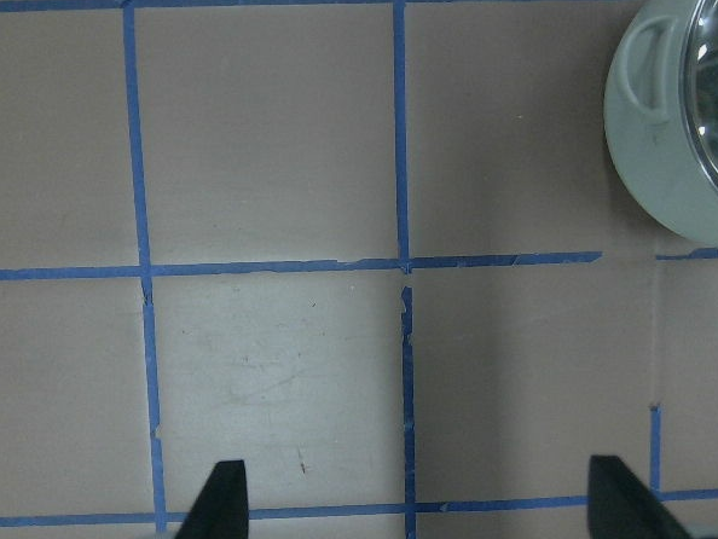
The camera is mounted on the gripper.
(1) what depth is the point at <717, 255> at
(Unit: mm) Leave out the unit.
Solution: 520
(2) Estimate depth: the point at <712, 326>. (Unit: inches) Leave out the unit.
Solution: 20.7
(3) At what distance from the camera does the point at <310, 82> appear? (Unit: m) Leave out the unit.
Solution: 0.504
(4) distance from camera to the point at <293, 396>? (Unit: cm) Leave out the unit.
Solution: 52.8
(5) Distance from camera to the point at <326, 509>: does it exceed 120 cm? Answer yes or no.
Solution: no
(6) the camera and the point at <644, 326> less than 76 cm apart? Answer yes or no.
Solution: yes
